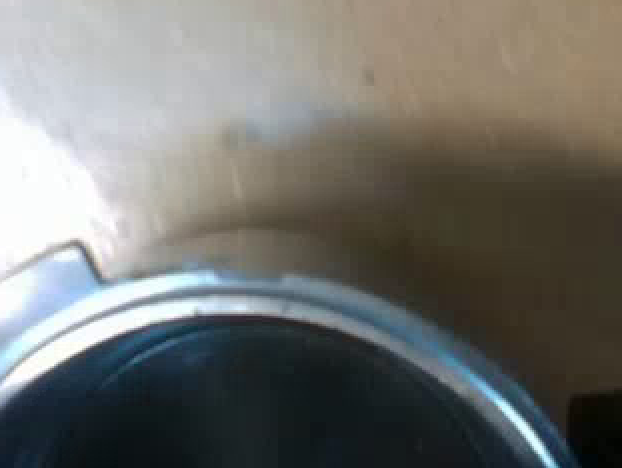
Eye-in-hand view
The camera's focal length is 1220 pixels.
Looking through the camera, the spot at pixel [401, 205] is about 130 millimetres away.
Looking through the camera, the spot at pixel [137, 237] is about 135 millimetres away.
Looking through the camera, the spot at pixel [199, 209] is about 133 millimetres away.
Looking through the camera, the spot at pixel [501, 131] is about 127 millimetres away.
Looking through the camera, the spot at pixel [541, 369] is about 132 millimetres away.
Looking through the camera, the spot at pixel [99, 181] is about 134 millimetres away.
